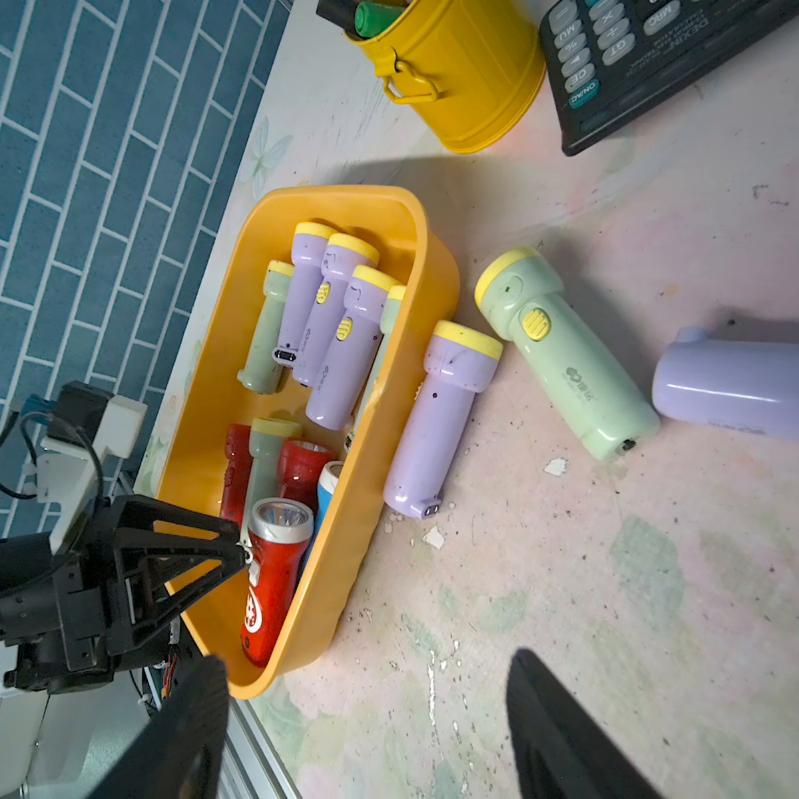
Question: Down or up in the picture: which way must the shallow orange-yellow plastic tray at 381,214 go to end up at the lilac flashlight at 461,359?
Answer: Down

Question: To bring the red flashlight at 301,461 to the lilac flashlight at 461,359, is the motion to the right or to the left in the image?
Answer: Right

Question: Would moving the gripper left take it away from the shallow orange-yellow plastic tray at 381,214? Yes or no?
Answer: Yes

Question: With respect to the picture, does the shallow orange-yellow plastic tray at 381,214 head down or up to reach the red flashlight at 301,461?
Answer: Down

